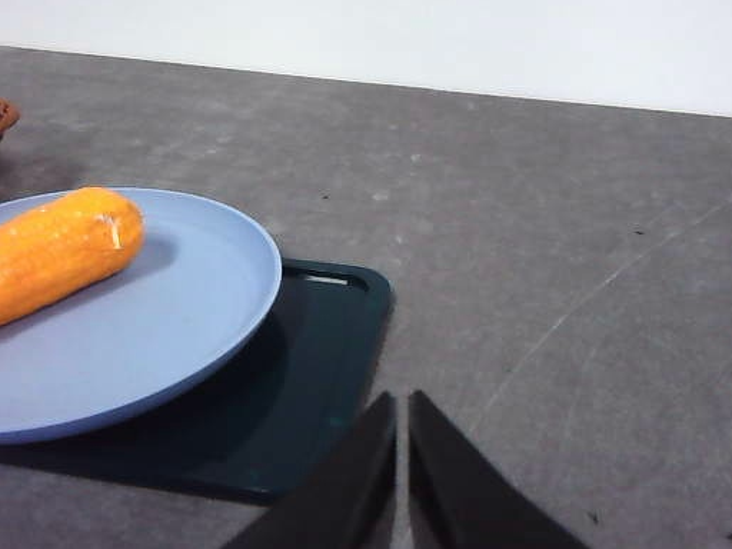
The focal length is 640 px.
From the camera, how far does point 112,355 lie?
313 millimetres

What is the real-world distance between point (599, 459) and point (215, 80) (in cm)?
59.0

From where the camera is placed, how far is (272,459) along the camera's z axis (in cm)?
26.9

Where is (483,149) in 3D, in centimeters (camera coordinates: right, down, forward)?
(10.6, -11.3, 57.3)

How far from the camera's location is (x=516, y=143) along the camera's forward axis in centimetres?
59.0

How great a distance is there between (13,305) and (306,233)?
6.99 inches

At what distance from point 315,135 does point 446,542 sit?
53.7 centimetres

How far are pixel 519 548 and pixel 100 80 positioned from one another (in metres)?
0.73

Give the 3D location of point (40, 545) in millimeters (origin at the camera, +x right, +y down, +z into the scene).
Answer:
(-115, 96, 238)

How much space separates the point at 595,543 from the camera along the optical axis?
0.791 feet

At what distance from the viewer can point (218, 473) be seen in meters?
0.26

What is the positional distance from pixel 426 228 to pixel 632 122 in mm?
334

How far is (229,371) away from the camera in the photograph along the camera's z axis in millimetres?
314

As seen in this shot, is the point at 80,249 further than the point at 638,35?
No

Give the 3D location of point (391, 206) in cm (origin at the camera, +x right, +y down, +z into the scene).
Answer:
(1.8, -5.0, 47.2)

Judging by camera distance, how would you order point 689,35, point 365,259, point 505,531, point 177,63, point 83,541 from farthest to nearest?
1. point 177,63
2. point 689,35
3. point 365,259
4. point 83,541
5. point 505,531

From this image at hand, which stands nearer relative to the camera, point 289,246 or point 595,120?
point 289,246

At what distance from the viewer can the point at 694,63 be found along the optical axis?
646mm

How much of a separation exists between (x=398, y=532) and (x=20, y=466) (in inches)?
6.00

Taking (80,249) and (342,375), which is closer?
(342,375)

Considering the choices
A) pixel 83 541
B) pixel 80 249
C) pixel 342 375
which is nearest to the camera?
pixel 83 541

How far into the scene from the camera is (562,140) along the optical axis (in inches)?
23.54

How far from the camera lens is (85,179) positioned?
493mm
